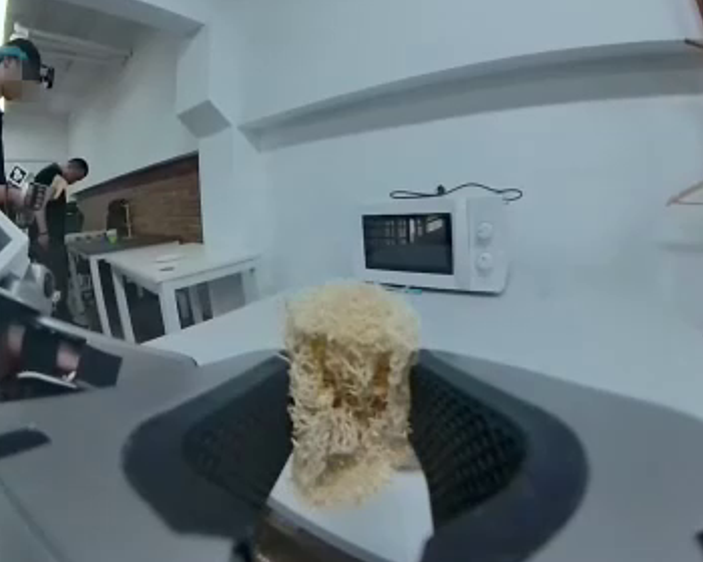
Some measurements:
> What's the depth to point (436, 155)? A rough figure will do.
115cm.
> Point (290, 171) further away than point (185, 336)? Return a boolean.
True
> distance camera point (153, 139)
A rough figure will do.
226cm.
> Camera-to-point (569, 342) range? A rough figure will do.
48cm.
